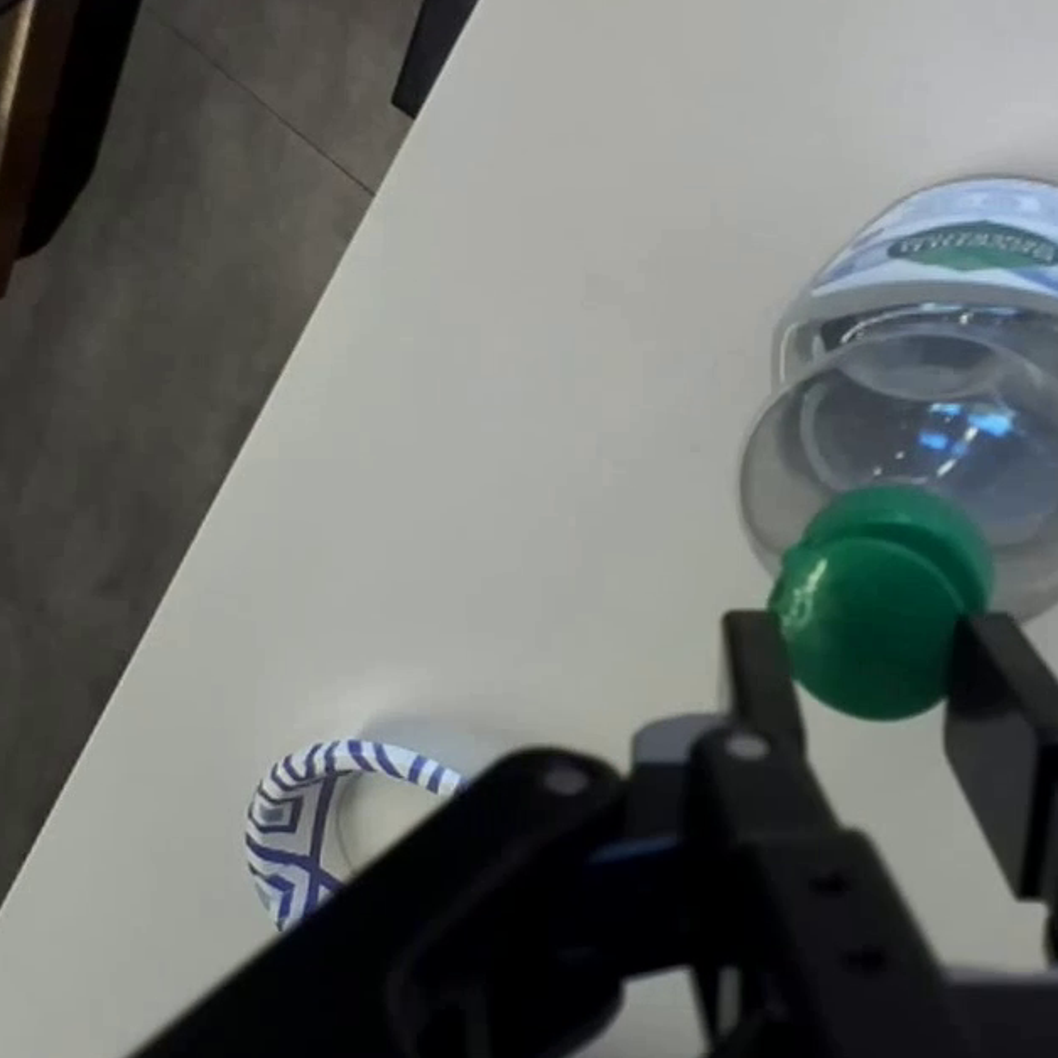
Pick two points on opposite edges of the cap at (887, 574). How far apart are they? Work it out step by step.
Physical span ≈ 3.5 cm
Edges: (827, 702), (926, 492)
Span in pixels = √((926 - 827)² + (702 - 492)²) = 232 px
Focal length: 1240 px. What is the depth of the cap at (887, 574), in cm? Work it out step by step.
Distance from the camera = focal length · physical span / span in pixels = 1240 · 3.5 / 232 = 18.7 cm
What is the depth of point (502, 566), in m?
0.483
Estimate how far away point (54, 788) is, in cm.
206.5
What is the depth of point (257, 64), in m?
1.380
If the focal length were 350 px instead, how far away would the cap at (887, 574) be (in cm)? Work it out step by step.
Distance from the camera = focal length · physical span / span in pixels = 350 · 3.5 / 232 = 5.3 cm
